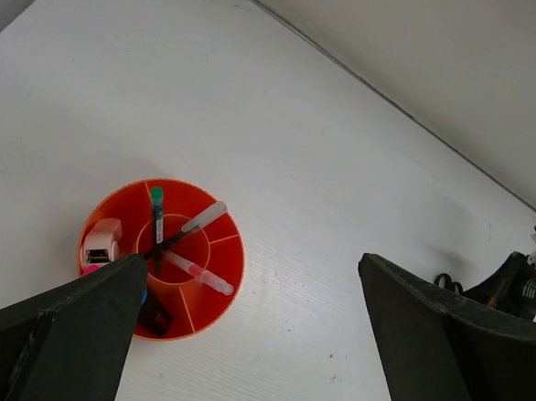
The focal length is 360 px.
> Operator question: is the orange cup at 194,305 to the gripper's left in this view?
yes
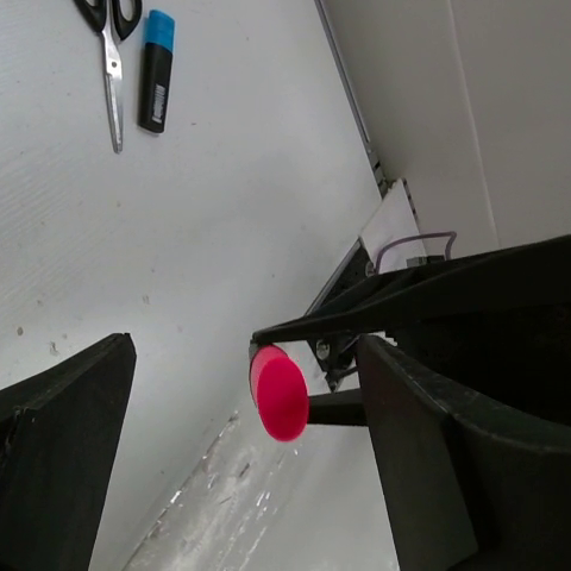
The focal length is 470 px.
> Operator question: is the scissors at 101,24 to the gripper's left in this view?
yes
